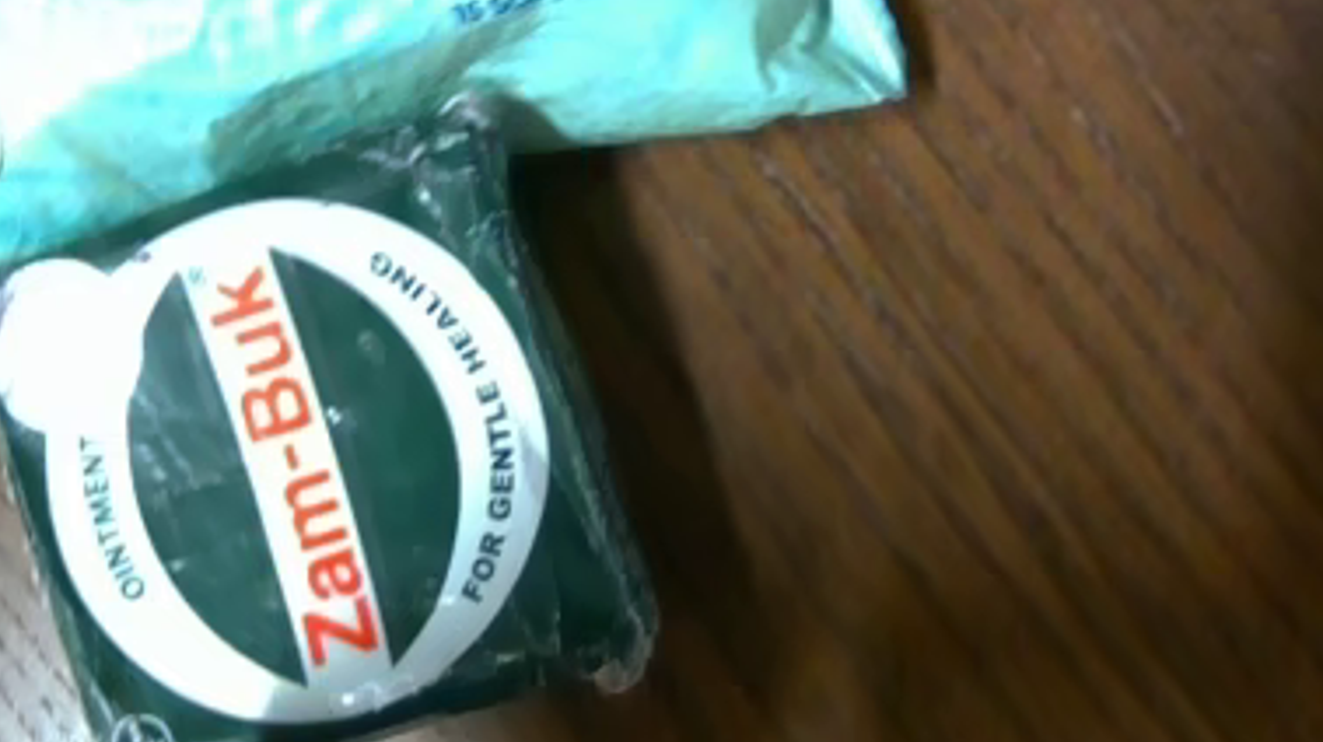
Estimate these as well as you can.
- A pointer held at the green packet at pixel 288,393 should indicate the teal packet at pixel 64,61. Which way in the image does it aim horizontally, left or right?
a: left
b: right
- a
- Reading the objects left to right like words in a sentence, does the teal packet at pixel 64,61 come before or after the green packet at pixel 288,393?
a: before
b: after
- a
